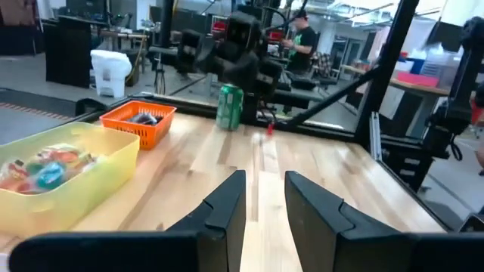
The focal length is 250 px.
In the end effector frame, the vertical misalignment between the approach axis and the yellow tub near (48, 211) is 10.2 cm down.
In the pointing direction, the distance still to close between the jaws and the yellow tub near (48, 211) is 11.3 cm.
The lateral move that lines the hand up with the yellow tub near (48, 211) is 21.4 cm left.
